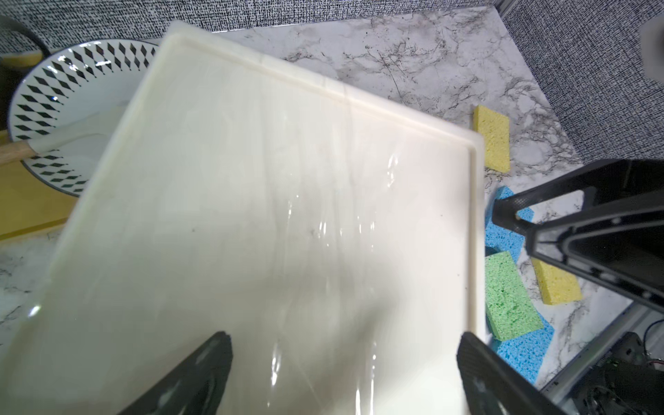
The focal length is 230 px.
**Question:** How much distance separates the camera from the surface at (580, 399) in cm? Reply in plain English.
**Answer:** 37.3 cm from the camera.

**Question:** depth of the surface at (64, 169)
Use cm. Reply in plain English.
**Answer:** 25.7 cm from the camera.

**Question:** Guess how far the surface at (266, 305) is from the lens. Use cm. Reply in plain English.
**Answer:** About 10.0 cm from the camera.

